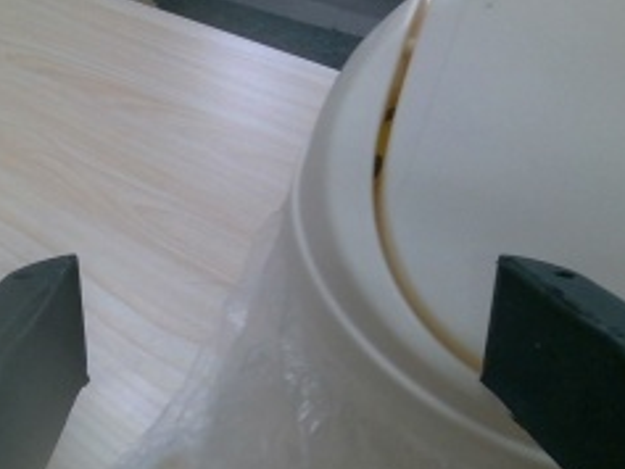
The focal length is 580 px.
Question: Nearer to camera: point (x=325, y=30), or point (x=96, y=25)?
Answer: Point (x=96, y=25).

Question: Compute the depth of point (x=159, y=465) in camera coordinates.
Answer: 23.4 cm.

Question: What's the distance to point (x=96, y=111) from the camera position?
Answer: 38.0 cm.

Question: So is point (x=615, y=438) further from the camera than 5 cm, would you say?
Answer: Yep.

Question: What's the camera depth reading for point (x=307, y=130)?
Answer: 38.0 cm.

